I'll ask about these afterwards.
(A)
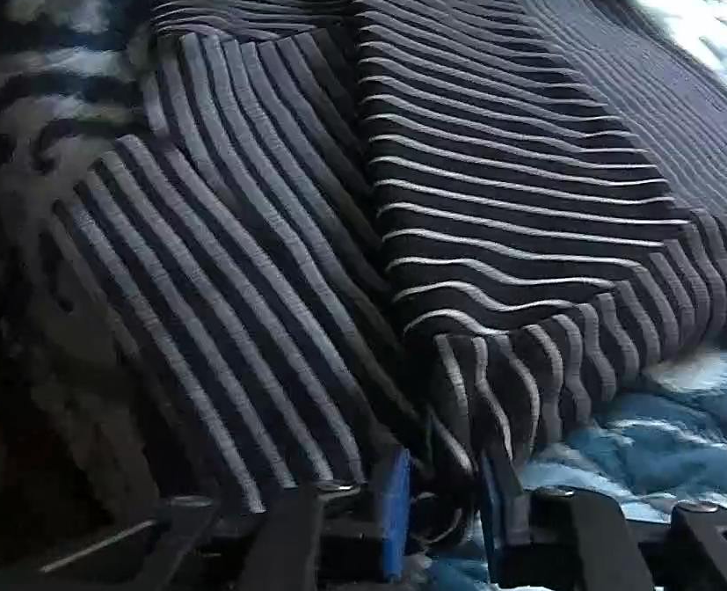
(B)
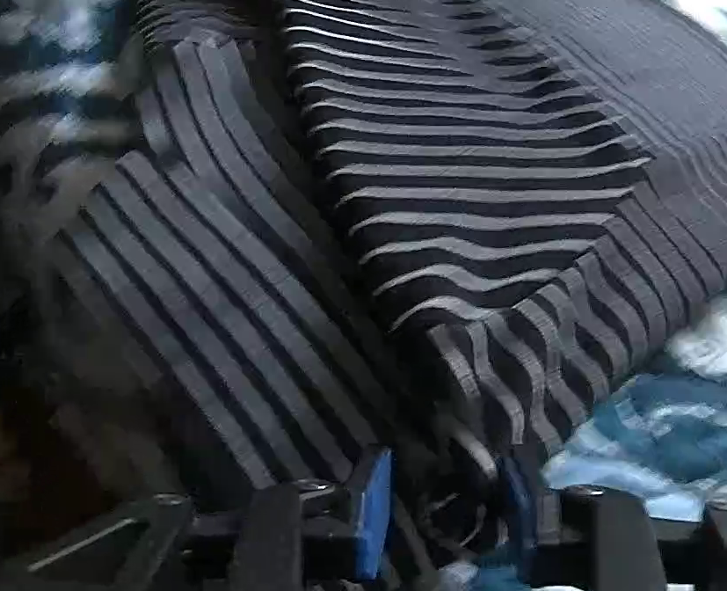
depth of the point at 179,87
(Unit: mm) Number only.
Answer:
243
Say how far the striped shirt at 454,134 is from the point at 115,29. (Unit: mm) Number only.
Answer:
183
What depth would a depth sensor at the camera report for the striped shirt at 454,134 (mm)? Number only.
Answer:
227
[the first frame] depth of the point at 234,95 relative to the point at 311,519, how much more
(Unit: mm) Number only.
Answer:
169
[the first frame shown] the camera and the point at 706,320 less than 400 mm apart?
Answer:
Yep
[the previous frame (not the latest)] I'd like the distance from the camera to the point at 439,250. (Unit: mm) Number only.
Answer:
205
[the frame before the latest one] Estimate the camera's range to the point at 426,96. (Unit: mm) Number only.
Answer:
258
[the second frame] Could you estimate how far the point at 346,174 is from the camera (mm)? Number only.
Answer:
213
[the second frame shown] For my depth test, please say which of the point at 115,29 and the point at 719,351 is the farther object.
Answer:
point at 115,29
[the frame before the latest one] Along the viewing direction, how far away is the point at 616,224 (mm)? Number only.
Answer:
230
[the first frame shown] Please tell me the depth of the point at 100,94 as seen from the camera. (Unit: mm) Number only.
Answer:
261
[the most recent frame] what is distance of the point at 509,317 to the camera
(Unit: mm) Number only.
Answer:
177
